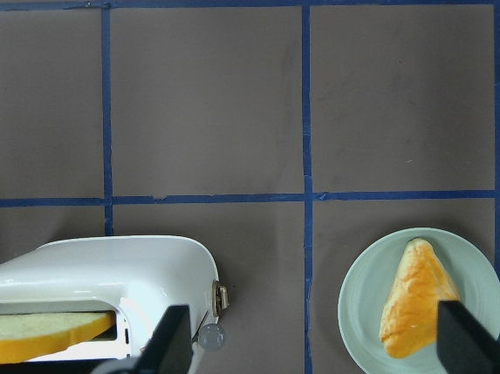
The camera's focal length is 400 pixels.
Would a person carrying the toaster over to the knob have to move it toward the right or the left side of the photo?
Answer: right
Along the gripper's pointing axis, does a displacement of 0.4 m bring the fingertips beyond the plane level with the knob?
Answer: Yes.
In the camera frame, which vertical direction should the end effector take to reach the knob: down or up?
Answer: down
With respect to the picture, does the knob head down or up to reach the toaster?
Answer: up
